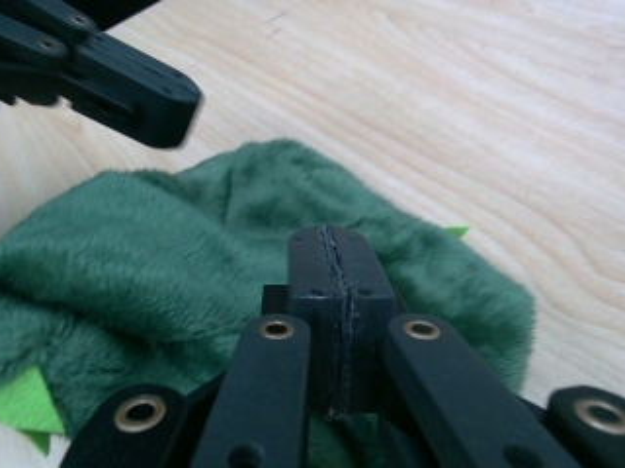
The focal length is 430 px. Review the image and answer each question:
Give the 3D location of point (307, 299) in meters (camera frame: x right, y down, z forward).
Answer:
(-0.001, 0.012, 0.078)

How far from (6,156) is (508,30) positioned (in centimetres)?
37.1

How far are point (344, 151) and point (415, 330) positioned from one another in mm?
184

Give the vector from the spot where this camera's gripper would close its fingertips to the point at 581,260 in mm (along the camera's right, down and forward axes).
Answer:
(108, 4, 68)

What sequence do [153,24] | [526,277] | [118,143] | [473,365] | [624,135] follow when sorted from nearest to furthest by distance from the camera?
1. [473,365]
2. [526,277]
3. [624,135]
4. [118,143]
5. [153,24]

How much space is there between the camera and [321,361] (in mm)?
81

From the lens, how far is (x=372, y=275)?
0.281 feet

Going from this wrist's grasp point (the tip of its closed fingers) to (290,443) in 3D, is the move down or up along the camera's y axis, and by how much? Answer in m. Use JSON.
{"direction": "down", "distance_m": 0.017}

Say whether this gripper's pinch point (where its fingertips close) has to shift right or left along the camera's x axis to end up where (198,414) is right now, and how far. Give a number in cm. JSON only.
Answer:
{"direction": "left", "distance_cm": 1.9}

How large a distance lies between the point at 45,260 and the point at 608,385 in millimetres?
179

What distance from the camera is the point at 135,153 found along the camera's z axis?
281mm

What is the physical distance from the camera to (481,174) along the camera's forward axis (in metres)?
0.22

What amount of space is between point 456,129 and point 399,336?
0.20 m

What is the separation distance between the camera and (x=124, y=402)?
0.180ft

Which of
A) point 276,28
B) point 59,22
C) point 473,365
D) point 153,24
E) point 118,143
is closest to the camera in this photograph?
point 473,365

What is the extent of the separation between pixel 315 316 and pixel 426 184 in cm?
15.7

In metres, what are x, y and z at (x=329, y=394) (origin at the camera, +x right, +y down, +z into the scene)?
(0.003, 0.031, 0.082)

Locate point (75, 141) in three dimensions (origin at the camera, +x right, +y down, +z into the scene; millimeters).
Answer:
(-176, -69, 304)

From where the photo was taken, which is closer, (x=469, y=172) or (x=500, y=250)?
(x=500, y=250)

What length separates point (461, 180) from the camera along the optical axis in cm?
21.7

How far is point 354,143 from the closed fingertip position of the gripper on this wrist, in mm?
149

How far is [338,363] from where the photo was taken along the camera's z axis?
0.269 feet

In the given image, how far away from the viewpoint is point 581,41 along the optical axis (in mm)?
267

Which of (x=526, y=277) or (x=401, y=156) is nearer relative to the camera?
(x=526, y=277)

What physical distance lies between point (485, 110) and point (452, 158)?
43 mm

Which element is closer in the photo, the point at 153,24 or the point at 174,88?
the point at 174,88

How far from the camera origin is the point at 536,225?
0.20 meters
